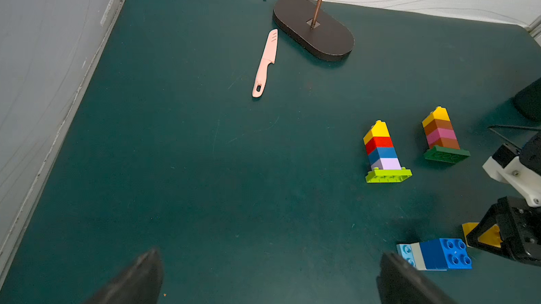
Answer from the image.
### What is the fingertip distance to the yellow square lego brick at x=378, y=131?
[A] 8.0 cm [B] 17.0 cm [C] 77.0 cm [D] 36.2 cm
[D] 36.2 cm

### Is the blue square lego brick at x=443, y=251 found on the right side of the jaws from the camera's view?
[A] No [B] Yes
[B] Yes

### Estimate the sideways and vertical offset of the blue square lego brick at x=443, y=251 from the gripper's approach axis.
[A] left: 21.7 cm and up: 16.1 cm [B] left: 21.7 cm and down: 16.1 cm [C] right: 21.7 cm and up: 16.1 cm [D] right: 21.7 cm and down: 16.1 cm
[D] right: 21.7 cm and down: 16.1 cm

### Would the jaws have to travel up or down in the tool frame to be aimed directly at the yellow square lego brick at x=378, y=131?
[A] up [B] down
[B] down

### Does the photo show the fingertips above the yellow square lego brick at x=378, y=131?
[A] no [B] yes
[A] no

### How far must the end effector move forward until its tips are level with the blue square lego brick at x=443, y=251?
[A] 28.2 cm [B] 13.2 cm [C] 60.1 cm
[B] 13.2 cm

